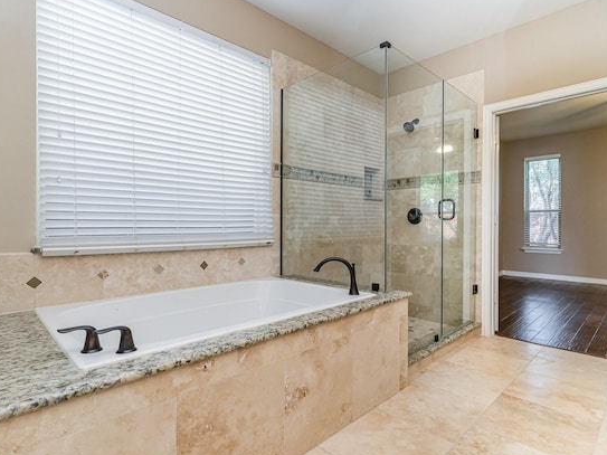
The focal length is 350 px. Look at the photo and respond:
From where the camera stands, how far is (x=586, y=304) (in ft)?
13.1

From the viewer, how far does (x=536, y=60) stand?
2.66 meters

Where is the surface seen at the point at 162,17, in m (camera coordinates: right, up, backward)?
(-0.82, 1.23, -2.01)

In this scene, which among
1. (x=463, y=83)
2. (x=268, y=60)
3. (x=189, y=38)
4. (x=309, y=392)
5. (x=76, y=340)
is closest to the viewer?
(x=76, y=340)

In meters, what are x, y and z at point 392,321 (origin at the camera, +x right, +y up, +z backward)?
(0.49, -0.51, -1.89)

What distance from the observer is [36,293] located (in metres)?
1.63

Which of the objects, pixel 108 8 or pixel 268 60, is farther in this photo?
pixel 268 60

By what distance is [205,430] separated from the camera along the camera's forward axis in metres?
1.09

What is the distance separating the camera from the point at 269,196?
2.62 metres

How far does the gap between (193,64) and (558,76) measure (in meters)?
2.62

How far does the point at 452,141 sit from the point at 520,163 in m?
4.07

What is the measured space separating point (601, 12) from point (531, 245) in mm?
4533

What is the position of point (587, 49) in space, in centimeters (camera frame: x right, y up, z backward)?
(203, 127, -243)

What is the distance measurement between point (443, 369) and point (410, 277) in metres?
0.82

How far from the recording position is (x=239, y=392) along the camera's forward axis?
118 centimetres

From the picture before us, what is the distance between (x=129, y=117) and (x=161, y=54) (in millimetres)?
451

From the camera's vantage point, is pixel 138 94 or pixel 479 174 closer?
pixel 138 94

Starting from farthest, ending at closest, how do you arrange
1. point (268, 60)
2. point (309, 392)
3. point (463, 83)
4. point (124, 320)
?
1. point (463, 83)
2. point (268, 60)
3. point (124, 320)
4. point (309, 392)

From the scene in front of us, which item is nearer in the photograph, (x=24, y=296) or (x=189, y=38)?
(x=24, y=296)

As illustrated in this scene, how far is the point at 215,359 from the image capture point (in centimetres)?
111

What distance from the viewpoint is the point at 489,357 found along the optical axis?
248 centimetres

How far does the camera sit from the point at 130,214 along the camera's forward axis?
6.26 feet

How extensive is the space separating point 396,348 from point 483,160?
1.92 metres
